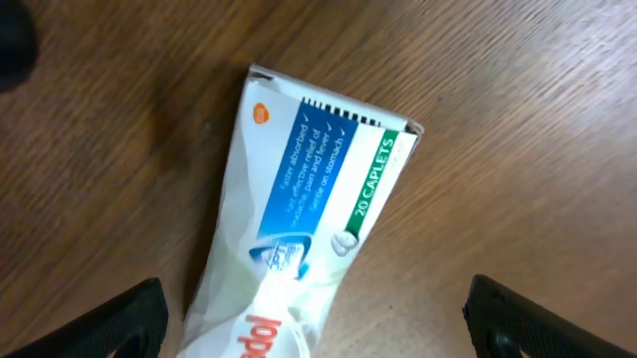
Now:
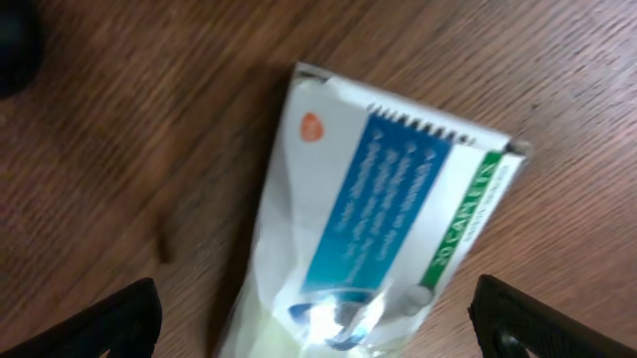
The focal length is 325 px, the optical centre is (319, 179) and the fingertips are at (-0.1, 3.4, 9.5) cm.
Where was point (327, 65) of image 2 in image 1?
[278, 65]
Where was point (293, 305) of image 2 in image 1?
[252, 248]
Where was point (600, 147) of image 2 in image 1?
[491, 130]
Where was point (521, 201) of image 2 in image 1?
[435, 174]
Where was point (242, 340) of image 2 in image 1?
[213, 281]
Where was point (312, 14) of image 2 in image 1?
[264, 25]
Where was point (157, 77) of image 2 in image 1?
[138, 73]
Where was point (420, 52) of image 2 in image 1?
[349, 56]
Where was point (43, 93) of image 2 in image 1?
[37, 87]
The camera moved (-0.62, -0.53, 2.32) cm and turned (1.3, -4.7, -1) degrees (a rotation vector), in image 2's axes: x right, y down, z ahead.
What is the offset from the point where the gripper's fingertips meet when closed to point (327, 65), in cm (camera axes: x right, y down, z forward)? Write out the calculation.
Same point in image 1: (278, 65)
Lens distortion: small
Without the rotation = (278, 65) rotated by (-1.3, 4.7, 1) degrees = (307, 73)
Shift in x = 307 - 327 = -20 px
Pixels from centre = 307 - 319 = -12 px
Depth = (focal length * move right - pixels from centre * move ahead) / shift = (325 * (-0.62) - (-12) * 2.32) / (-20) = (-201.5 - (-27.84)) / (-20) = -173.66 / (-20) = 8.7 cm
Right of the camera = (x - centre x) * depth / focal length = (327 - 319) * 8.7 / 325 = 0.2 cm
Down from the camera = (y - centre y) * depth / focal length = (65 - 179) * 8.7 / 325 = -3.1 cm
From the fingertips = (right, down, depth) - fingertips = (0.2, -3.1, 8.7) - (-0.1, 3.4, 9.5) = (0.3, -6.5, -0.8) cm
Between the fingers? no
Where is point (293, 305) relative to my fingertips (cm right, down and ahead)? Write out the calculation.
Same point in image 1: (252, 248)
Lens distortion: small
Without the rotation = (252, 248) rotated by (-1.3, 4.7, 1) degrees = (278, 254)
Shift in y = 254 - 305 = -51 px
Pixels from centre = 254 - 179 = 75 px
Depth = (focal length * move down - pixels from centre * move ahead) / shift = (325 * (-0.53) - 75 * 2.32) / (-51) = (-172.25 - 174) / (-51) = -346.25 / (-51) = 6.8 cm
Right of the camera = (x - centre x) * depth / focal length = (293 - 319) * 6.8 / 325 = -0.5 cm
Down from the camera = (y - centre y) * depth / focal length = (305 - 179) * 6.8 / 325 = 2.6 cm
From the fingertips = (right, down, depth) - fingertips = (-0.5, 2.6, 6.8) - (-0.1, 3.4, 9.5) = (-0.4, -0.8, -2.7) cm
Between the fingers? no
